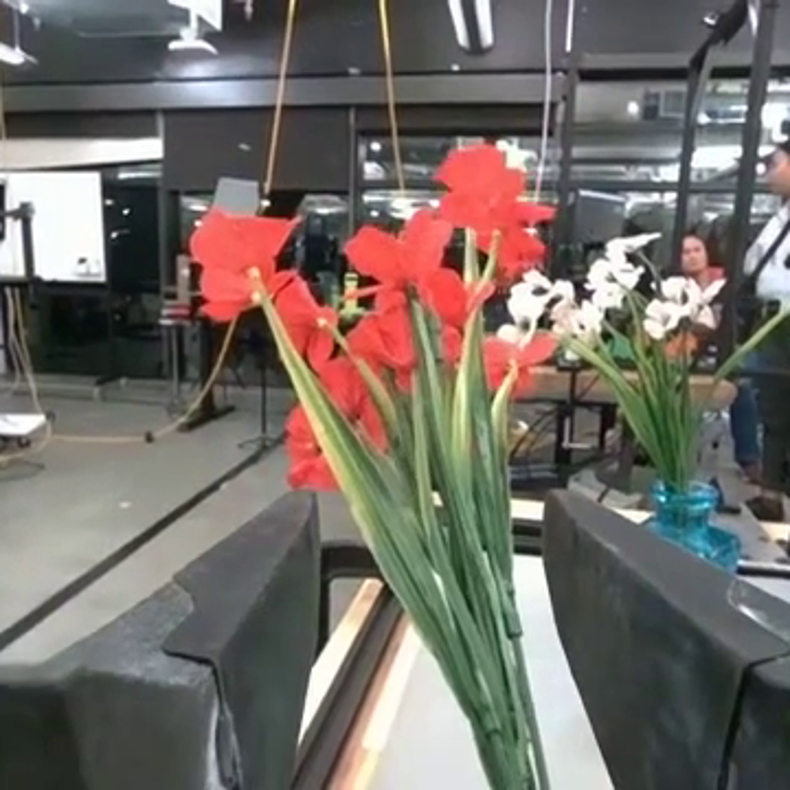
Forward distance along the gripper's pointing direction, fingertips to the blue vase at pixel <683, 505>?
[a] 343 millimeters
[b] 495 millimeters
a
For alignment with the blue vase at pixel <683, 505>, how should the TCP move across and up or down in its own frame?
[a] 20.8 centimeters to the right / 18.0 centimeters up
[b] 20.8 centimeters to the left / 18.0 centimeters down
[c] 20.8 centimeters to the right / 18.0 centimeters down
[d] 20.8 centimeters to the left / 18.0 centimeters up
c
